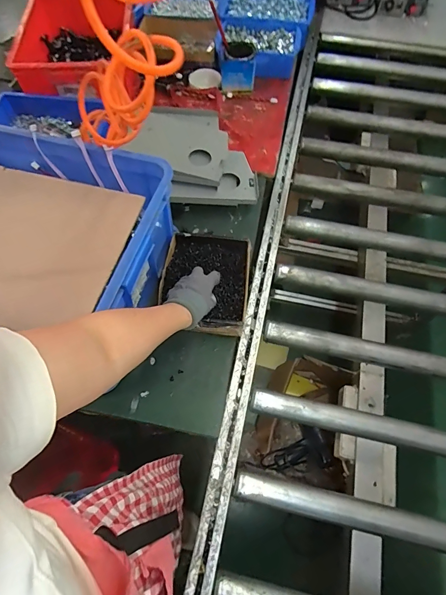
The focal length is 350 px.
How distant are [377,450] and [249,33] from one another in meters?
1.277

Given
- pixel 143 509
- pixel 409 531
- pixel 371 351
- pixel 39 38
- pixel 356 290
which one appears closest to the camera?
pixel 143 509

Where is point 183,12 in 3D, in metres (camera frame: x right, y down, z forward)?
(-0.139, -0.997, 1.208)

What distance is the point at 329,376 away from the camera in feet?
4.289

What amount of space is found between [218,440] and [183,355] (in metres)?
0.167

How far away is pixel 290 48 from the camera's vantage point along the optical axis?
1.076m

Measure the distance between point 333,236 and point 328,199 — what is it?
110.9 cm

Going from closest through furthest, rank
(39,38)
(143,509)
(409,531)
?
(143,509), (409,531), (39,38)

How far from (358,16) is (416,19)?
214 millimetres

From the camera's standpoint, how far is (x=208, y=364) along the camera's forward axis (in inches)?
26.33

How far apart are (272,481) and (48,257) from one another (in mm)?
623

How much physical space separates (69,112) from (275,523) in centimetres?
138.3

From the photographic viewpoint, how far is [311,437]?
1.163 metres

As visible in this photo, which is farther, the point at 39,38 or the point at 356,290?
the point at 39,38

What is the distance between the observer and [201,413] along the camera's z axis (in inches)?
24.85

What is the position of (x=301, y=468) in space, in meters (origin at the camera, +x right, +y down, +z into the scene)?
(0.260, 0.561, 1.136)

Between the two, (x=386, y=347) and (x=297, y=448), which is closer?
(x=386, y=347)

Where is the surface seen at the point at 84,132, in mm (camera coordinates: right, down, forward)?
(-266, -318, 664)

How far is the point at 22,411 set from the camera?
0.221m

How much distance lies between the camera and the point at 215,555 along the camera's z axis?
1.767 feet

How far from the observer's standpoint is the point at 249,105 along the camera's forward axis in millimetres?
1019

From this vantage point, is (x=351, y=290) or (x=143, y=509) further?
(x=351, y=290)

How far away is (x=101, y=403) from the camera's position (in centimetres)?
62.1
